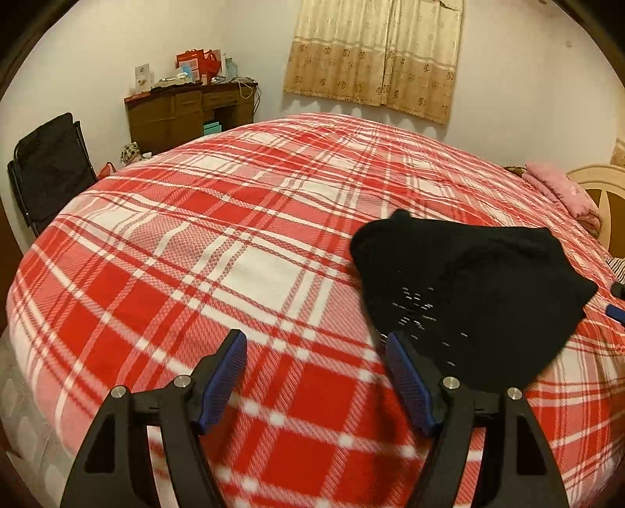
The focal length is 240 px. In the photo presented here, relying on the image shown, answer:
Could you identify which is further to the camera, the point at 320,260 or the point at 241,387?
the point at 320,260

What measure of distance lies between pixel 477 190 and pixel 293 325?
522 millimetres

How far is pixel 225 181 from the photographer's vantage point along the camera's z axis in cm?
24.5

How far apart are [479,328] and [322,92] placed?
2310 millimetres

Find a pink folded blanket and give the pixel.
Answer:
[563,192]

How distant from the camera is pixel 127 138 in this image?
1.22m

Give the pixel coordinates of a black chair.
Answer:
[51, 172]

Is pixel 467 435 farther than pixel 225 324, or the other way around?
pixel 225 324

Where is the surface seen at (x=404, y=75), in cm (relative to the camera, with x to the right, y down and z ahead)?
(76.1, -164.9, 144.4)

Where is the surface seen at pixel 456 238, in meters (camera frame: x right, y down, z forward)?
(0.111, -0.024, 0.164)

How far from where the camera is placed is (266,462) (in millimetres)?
86

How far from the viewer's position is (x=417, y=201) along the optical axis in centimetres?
30.2

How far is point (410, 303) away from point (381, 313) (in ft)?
0.07

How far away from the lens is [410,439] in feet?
0.33

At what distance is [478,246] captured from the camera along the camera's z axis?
160 mm

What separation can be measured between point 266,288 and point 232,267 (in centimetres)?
2.9

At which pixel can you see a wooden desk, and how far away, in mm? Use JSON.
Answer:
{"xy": [188, 113], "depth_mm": 1252}

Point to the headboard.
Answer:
[602, 195]

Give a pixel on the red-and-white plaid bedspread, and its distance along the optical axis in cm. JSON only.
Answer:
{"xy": [234, 242], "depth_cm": 17.5}

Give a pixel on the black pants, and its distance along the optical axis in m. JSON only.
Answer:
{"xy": [469, 297], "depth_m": 0.139}

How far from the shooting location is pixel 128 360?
94 mm

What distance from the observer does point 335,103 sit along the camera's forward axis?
1830 mm

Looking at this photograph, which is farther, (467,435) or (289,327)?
(289,327)
